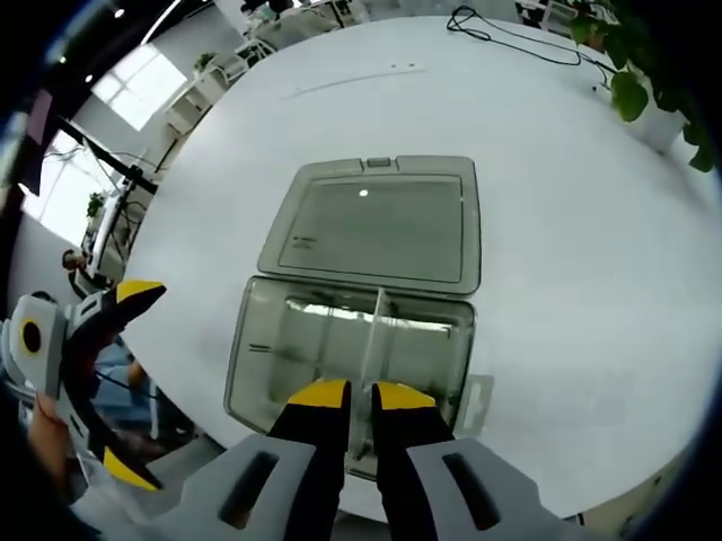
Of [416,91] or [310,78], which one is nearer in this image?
[416,91]

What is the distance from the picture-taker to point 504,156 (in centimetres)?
18.7

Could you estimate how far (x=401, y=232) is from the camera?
170 millimetres

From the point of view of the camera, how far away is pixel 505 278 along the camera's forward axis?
0.16 m

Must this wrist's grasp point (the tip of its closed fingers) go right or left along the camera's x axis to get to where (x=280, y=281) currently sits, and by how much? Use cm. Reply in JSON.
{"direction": "left", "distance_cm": 6.6}

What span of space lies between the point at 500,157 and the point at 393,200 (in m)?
0.13

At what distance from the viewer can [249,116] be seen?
39.4cm

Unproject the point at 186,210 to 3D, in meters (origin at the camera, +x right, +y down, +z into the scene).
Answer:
(-0.327, -0.123, 0.347)

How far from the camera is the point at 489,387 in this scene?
0.350ft

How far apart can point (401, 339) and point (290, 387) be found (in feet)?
0.34

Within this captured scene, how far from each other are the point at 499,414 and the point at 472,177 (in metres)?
0.18

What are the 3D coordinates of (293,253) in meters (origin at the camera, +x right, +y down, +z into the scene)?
(-0.055, -0.018, 0.188)

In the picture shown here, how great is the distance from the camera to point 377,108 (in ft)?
0.86

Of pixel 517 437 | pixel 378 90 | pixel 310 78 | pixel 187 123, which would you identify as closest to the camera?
pixel 517 437

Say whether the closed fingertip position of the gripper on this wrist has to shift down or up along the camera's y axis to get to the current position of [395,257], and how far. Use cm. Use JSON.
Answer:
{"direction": "up", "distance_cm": 7.4}

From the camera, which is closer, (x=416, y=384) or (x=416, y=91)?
(x=416, y=384)

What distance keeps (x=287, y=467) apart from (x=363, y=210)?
0.580 ft

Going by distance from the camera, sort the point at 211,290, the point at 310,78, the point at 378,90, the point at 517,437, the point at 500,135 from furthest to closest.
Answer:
the point at 310,78, the point at 378,90, the point at 211,290, the point at 500,135, the point at 517,437

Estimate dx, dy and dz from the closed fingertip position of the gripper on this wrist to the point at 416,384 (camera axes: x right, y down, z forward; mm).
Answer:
(35, 16, 29)

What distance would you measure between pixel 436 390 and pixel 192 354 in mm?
281

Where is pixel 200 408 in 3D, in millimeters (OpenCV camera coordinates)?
(-197, 162, 208)

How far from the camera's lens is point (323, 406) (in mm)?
83

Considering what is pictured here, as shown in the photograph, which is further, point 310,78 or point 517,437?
point 310,78

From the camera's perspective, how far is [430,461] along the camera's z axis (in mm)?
51

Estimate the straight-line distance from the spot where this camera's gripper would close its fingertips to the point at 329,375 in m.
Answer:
0.06

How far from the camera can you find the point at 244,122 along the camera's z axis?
39.2 centimetres
